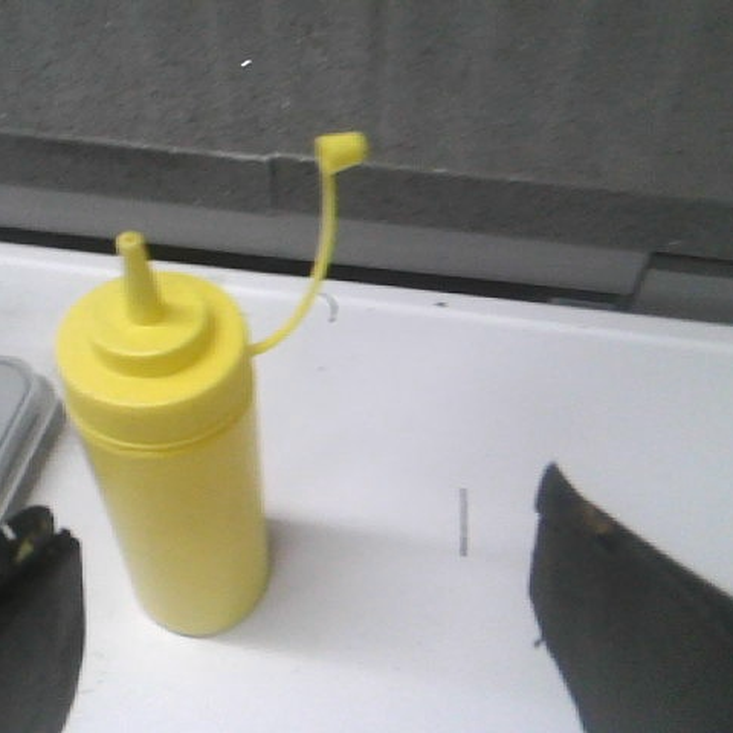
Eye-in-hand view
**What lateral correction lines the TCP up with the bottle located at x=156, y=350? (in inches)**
1.6 inches to the left, approximately.

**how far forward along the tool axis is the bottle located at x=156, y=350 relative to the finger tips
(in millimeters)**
I'd say 106 millimeters.

